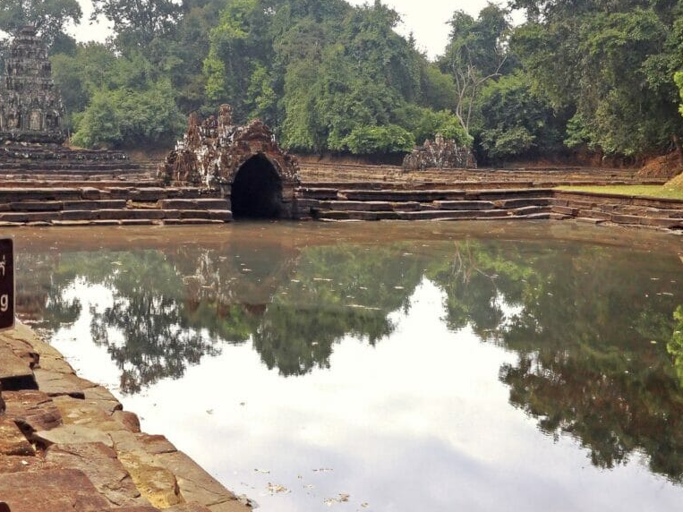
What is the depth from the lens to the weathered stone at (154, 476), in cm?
374.8
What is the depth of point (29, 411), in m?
4.316
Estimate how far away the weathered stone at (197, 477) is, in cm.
388.1
